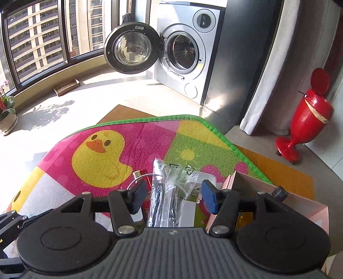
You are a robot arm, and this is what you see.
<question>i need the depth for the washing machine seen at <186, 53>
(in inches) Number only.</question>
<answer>46.3</answer>
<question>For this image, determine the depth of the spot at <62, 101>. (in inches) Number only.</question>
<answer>48.8</answer>
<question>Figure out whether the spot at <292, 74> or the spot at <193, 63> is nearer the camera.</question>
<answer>spot at <292, 74></answer>
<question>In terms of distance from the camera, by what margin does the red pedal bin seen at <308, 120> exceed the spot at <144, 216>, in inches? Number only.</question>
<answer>21.0</answer>
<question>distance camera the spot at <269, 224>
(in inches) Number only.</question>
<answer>2.1</answer>
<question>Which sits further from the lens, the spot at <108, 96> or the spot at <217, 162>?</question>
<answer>spot at <108, 96></answer>
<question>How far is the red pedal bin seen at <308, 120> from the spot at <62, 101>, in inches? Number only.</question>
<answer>79.3</answer>
